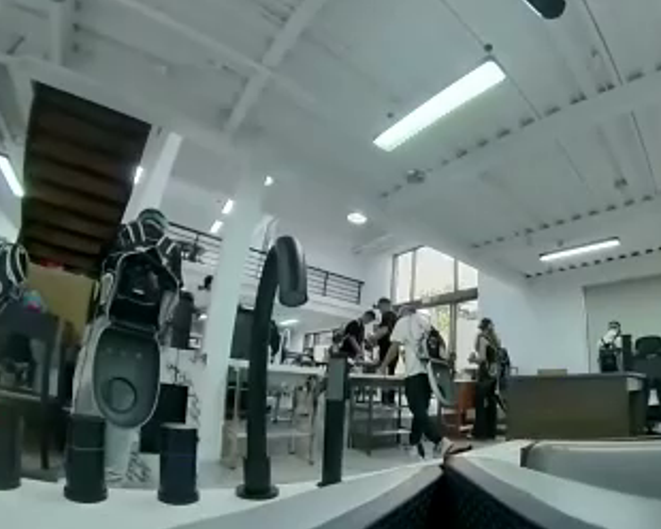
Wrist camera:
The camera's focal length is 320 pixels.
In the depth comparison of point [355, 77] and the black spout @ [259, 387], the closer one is the black spout @ [259, 387].
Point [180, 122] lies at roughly 2.8 m from the camera.
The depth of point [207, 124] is 3.0 m.
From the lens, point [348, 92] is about 2.6 m away.
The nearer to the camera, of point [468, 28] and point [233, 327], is point [468, 28].
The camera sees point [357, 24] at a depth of 2.0 m.
